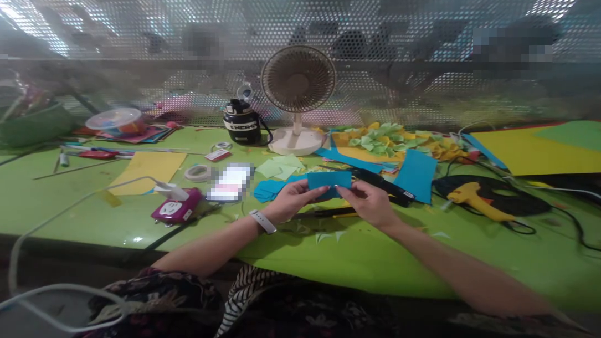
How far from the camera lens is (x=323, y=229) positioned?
0.34m

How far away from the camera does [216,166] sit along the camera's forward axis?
18.59 inches

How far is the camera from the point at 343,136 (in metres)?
0.62

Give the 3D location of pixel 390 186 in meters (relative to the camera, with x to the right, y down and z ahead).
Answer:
(0.204, 0.054, 0.403)

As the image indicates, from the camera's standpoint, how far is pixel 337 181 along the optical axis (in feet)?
1.03

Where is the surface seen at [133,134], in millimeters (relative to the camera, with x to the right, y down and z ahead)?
(-623, -170, 618)

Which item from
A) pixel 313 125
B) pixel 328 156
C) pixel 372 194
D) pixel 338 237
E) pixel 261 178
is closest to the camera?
pixel 372 194

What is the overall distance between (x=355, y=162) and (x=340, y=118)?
0.34m

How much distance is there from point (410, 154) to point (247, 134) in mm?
501

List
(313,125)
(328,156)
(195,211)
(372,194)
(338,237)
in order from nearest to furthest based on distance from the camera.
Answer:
(372,194)
(338,237)
(195,211)
(328,156)
(313,125)

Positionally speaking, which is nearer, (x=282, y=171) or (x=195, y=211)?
(x=195, y=211)

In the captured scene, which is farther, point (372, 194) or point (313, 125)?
point (313, 125)

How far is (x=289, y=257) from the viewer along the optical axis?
0.29 metres

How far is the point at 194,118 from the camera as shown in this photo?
74.3 cm

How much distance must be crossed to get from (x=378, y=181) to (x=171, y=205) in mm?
462

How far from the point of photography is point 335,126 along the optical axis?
68.5 centimetres

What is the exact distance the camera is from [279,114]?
0.69m

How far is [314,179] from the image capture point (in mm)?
322

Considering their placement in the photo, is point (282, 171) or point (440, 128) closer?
point (282, 171)

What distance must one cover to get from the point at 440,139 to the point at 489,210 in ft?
1.16

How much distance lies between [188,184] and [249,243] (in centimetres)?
28.4

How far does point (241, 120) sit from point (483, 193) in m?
0.70

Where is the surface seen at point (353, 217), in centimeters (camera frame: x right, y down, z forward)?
(11.2, 13.7, 36.6)
